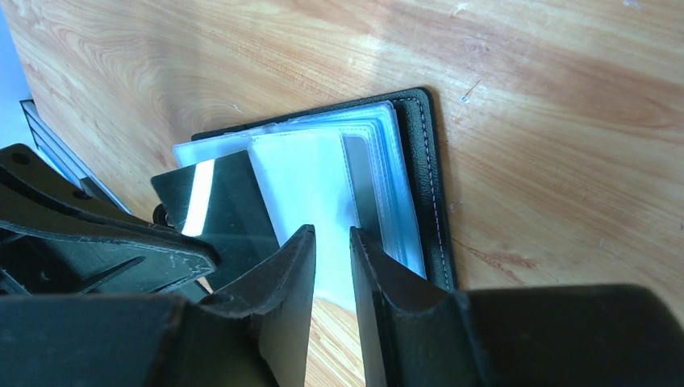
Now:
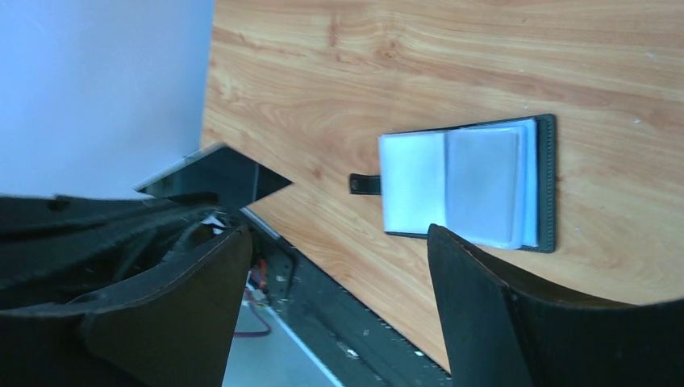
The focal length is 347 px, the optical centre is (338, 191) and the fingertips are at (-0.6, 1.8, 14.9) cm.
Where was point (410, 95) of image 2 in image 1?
[252, 43]
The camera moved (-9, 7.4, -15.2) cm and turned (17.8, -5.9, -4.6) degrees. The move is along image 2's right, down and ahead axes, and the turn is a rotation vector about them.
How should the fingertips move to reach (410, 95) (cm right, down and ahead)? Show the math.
Same point in image 1: (252, 43)
Lens distortion: small
Corrected for the turn = (252, 43) rotated by (-17.8, 5.9, 4.6) degrees = (301, 156)
Shift in x = 301 - 410 = -109 px
Pixels from centre = 301 - 338 = -37 px
Depth = (focal length * move right - pixels from centre * move ahead) / shift = (347 * (-9) - (-37) * (-15.2)) / (-109) = (-3123 - 562.4) / (-109) = -3685.4 / (-109) = 33.8 cm
Right of the camera = (x - centre x) * depth / focal length = (410 - 338) * 33.8 / 347 = 7.0 cm
Down from the camera = (y - centre y) * depth / focal length = (95 - 191) * 33.8 / 347 = -9.4 cm
Offset = (right, down, depth) - fingertips = (7.0, -9.4, 33.8) - (-0.6, 1.8, 14.9) = (7.6, -11.2, 18.9) cm
If I closed now, would that point be between the fingertips? no
